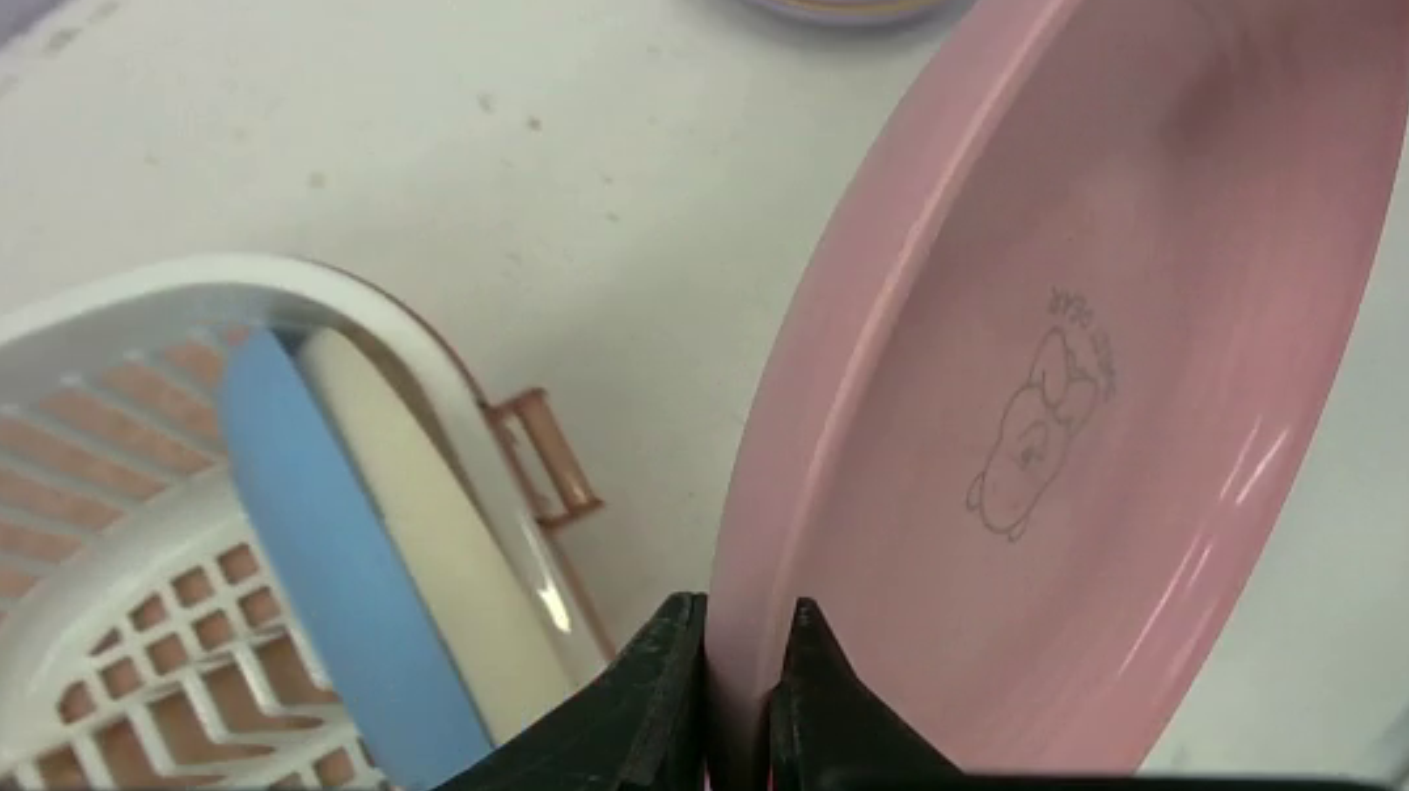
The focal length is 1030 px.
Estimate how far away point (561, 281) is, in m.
0.488
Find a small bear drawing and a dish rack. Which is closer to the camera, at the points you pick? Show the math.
Small bear drawing: at (1054, 402), depth: about 18.9 cm
Dish rack: at (124, 648), depth: about 44.3 cm
Depths: 18.9 < 44.3
Closer: small bear drawing
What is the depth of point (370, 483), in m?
0.272
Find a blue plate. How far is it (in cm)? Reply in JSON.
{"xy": [344, 577], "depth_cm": 27.1}
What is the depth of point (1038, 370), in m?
0.181
